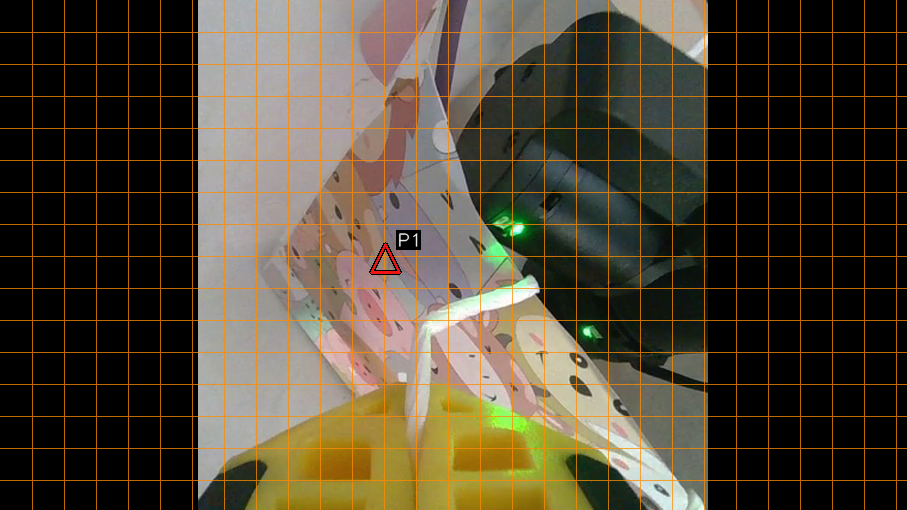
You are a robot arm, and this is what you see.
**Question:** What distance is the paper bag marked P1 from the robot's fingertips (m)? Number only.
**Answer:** 0.097

